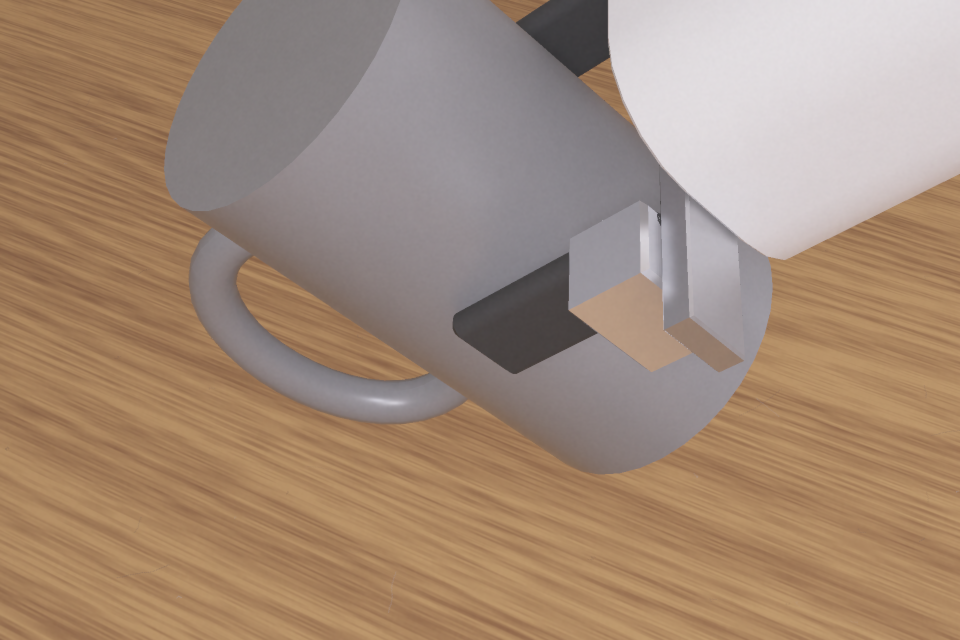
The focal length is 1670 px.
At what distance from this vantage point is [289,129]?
28.5 cm

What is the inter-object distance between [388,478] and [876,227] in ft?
1.075

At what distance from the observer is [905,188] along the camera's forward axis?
275 mm

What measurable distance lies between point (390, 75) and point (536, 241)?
4.3 centimetres

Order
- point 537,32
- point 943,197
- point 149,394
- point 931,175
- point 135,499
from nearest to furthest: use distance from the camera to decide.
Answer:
point 931,175 → point 537,32 → point 135,499 → point 149,394 → point 943,197

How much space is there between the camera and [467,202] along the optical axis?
29.3cm

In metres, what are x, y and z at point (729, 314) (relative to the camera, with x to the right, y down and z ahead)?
(0.041, -0.001, 0.271)

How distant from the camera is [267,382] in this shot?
14.30 inches

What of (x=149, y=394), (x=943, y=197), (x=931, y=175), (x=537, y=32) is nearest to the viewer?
(x=931, y=175)

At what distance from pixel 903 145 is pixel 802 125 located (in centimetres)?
1.7

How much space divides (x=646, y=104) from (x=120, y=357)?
23.51 inches

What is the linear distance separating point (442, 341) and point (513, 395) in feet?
0.071

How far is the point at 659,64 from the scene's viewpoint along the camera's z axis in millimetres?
268

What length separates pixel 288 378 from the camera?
363 millimetres

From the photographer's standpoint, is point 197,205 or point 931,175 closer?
point 931,175

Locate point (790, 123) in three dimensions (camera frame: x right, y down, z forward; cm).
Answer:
(4.9, -3.1, 26.3)

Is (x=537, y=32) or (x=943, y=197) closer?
(x=537, y=32)

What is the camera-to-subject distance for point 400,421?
14.73 inches

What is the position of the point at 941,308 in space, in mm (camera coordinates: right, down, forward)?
(238, -6, 858)

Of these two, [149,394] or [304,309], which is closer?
[149,394]

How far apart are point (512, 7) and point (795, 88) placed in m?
0.882

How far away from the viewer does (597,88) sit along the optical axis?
3.402ft

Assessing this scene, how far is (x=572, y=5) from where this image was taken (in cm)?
33.2
